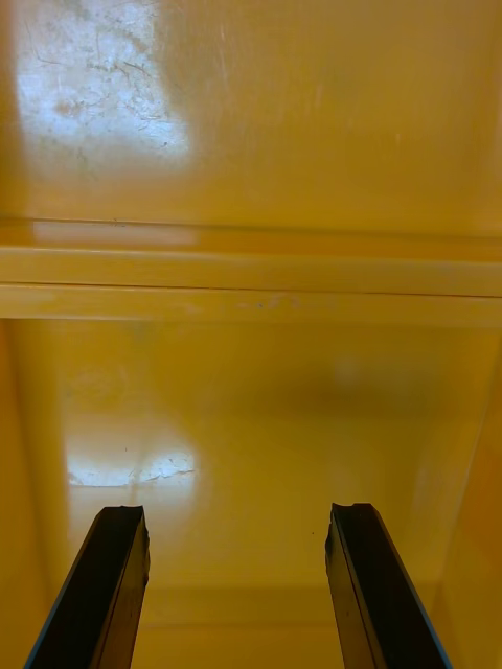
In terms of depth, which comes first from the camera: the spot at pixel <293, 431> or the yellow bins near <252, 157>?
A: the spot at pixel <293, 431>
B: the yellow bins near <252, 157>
B
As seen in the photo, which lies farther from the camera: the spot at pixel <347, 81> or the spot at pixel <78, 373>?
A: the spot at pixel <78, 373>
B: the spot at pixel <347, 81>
A
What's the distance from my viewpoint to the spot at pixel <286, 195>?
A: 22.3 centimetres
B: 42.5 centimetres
A
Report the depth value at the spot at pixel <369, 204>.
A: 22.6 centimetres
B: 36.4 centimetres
A
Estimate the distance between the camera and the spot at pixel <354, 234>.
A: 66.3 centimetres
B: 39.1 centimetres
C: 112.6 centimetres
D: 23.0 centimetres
D
